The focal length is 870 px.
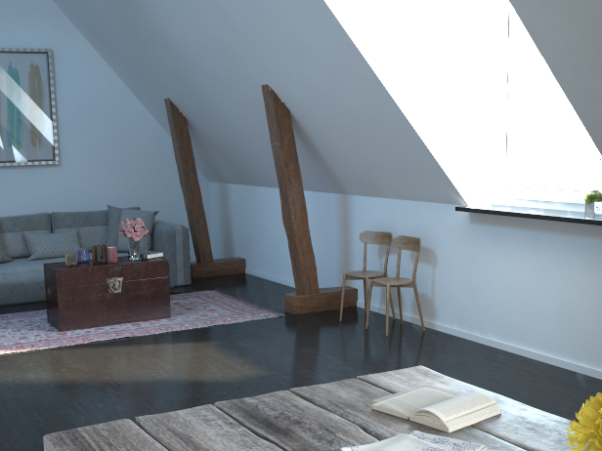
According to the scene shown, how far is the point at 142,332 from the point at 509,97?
1054cm

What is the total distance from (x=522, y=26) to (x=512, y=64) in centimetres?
43

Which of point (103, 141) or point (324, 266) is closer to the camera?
point (324, 266)

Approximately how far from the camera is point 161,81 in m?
8.57

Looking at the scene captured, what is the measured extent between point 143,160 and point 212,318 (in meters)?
3.20

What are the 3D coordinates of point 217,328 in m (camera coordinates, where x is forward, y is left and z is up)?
(6.68, 0.65, -0.80)

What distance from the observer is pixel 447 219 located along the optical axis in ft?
20.7

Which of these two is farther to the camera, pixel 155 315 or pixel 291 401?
pixel 155 315

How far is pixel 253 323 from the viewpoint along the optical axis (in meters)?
6.82

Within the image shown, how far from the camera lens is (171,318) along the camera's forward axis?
7070 millimetres

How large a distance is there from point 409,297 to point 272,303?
1.42 m

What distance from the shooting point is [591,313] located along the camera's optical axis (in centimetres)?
517

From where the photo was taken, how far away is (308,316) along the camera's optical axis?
7.04m

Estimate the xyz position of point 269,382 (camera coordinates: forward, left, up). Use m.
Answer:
(5.19, 0.19, -0.95)

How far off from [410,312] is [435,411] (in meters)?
4.75

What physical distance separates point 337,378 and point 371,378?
9.26 feet

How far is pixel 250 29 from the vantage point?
20.9 feet

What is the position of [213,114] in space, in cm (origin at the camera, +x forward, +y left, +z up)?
(827, 83, 105)

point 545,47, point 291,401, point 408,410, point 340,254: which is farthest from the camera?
point 340,254

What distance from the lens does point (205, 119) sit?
8.52 meters

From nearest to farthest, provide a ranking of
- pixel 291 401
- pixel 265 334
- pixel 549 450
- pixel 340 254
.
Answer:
pixel 549 450 < pixel 291 401 < pixel 265 334 < pixel 340 254

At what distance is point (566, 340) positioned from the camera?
5.36 meters

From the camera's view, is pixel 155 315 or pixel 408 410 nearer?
pixel 408 410
